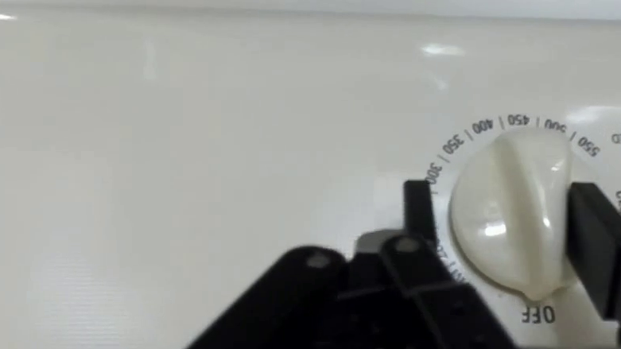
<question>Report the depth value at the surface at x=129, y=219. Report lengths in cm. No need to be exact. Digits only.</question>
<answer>20</answer>
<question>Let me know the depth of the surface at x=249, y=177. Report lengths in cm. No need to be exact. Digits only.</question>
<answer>20</answer>
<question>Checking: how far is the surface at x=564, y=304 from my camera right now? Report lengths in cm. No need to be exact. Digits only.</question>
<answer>18</answer>
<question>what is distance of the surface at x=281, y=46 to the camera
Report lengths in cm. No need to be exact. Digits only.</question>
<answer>22</answer>
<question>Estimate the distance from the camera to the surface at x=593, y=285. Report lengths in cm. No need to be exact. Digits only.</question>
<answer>14</answer>
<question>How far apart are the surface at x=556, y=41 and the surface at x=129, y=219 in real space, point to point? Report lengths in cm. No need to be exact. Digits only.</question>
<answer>17</answer>
